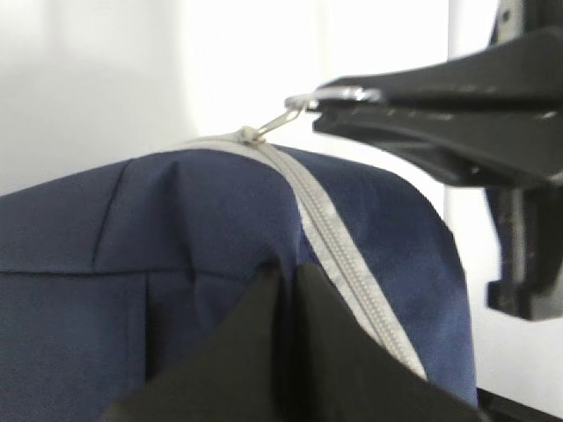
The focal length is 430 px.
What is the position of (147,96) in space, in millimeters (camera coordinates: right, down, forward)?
(-89, -66, 287)

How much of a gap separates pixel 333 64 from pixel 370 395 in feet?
1.392

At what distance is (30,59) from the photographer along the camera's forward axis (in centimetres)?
23.3

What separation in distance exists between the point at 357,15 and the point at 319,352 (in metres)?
0.465

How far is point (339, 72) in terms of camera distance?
1.501 feet

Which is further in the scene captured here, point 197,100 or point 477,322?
point 477,322

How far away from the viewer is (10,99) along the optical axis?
0.748 ft

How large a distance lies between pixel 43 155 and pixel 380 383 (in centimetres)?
23.5

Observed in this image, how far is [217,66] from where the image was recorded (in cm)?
33.0

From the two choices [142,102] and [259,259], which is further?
[142,102]

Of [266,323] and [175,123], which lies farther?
[175,123]

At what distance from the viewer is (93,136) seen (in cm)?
26.2

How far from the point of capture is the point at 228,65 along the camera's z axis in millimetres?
338

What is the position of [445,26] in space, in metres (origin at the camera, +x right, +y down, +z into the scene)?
(0.252, -0.262, 0.672)

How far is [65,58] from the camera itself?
24.6cm

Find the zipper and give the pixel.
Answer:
[325, 221]

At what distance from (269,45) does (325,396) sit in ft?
1.145

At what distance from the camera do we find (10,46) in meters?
0.225
